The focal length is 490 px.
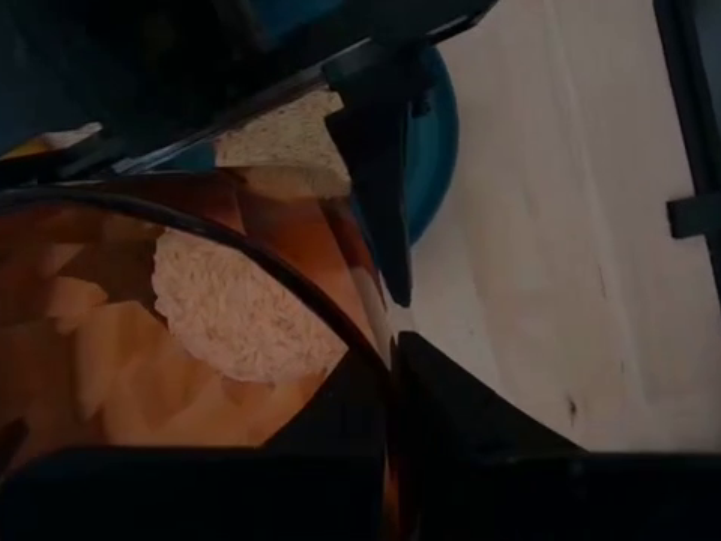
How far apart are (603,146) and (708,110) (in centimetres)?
6.6

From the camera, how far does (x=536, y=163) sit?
32.1cm

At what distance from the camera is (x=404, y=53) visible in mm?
120

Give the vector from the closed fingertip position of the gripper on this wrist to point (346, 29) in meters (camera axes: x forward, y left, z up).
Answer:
(0.006, 0.012, 0.077)

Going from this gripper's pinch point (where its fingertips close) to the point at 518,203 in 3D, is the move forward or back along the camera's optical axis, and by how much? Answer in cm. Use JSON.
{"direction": "forward", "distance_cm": 21.5}

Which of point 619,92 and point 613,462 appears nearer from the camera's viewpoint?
point 613,462

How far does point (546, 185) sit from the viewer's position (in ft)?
1.055

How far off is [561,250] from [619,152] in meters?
0.072

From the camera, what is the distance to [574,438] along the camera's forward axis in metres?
0.334

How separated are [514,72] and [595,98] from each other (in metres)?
0.054

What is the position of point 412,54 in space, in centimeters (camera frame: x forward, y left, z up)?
(12.1, -1.3, 5.4)

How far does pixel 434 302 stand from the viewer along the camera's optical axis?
1.104ft

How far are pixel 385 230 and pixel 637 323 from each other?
0.828 ft

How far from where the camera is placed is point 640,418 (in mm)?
328

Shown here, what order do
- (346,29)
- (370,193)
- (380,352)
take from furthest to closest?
1. (370,193)
2. (346,29)
3. (380,352)

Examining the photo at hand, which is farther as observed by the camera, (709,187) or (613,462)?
(709,187)

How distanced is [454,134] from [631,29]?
13.3cm

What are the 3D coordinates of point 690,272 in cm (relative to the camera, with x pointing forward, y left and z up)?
(31.6, -21.4, -0.2)

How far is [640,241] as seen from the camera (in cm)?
31.8

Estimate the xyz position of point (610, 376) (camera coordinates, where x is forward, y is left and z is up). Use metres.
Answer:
(0.327, -0.168, -0.071)

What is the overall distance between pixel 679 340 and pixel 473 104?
0.206m

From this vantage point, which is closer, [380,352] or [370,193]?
[380,352]

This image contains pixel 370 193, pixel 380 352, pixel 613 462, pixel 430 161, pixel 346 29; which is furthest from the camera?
pixel 430 161

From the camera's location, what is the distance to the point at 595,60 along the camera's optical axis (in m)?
0.311

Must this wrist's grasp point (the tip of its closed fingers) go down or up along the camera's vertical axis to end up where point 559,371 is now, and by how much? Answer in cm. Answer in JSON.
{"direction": "down", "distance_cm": 4.9}

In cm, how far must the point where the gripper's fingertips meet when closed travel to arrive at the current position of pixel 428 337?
23.4

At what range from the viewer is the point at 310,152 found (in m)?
0.318
